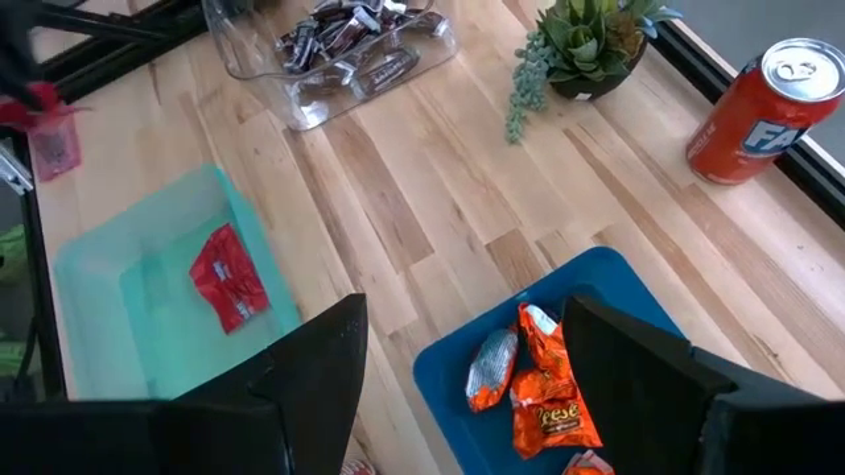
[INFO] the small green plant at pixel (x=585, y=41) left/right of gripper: right
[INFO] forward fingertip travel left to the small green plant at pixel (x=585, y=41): 0.303 m
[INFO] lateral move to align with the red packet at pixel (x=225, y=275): left 0.226 m
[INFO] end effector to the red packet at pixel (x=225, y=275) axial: 0.305 m
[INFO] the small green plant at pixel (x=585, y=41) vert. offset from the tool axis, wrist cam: up 0.085 m
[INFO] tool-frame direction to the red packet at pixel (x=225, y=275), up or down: down
